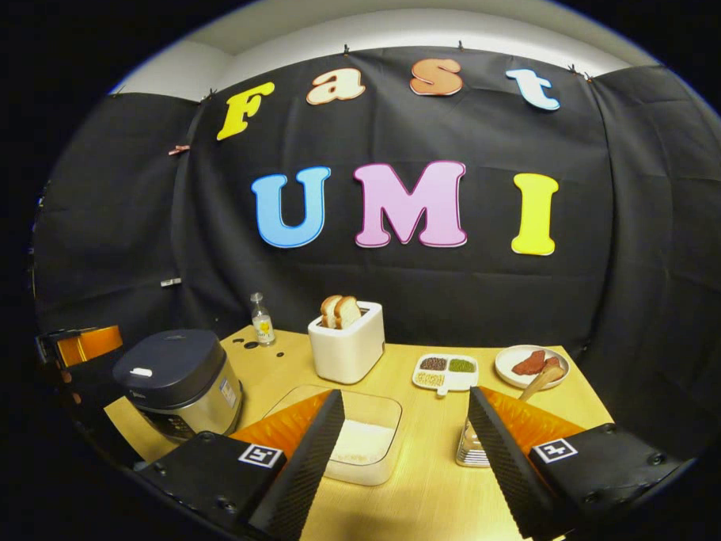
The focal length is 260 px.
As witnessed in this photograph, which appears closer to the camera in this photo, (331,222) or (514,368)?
(514,368)

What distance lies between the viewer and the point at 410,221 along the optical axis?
2.505 feet

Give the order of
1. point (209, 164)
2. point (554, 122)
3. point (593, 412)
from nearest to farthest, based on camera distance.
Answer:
point (593, 412) < point (554, 122) < point (209, 164)

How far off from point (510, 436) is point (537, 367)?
573mm

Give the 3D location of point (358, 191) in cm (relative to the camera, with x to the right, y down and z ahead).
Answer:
(-1.5, -29.1, 79.0)

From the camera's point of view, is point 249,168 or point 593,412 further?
point 249,168

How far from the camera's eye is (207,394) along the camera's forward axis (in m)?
0.317

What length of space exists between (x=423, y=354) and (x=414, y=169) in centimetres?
63.9

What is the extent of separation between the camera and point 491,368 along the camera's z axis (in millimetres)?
531

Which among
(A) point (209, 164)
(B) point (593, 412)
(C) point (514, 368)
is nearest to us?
(B) point (593, 412)

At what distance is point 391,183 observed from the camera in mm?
755

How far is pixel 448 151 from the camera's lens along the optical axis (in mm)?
706

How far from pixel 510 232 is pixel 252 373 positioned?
2.999ft

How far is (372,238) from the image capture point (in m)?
0.800

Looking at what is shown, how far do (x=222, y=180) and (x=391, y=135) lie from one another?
718 millimetres

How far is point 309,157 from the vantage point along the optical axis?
810mm

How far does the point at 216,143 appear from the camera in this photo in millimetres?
874

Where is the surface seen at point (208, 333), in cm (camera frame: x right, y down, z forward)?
(-34.2, 14.9, 47.1)

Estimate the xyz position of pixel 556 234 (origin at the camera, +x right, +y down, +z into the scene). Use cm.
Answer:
(65.2, -15.2, 66.1)

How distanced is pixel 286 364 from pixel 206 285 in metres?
0.641

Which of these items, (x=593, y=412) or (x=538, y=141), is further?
(x=538, y=141)

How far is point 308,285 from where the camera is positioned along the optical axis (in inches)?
34.67

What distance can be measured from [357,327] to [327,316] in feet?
0.248
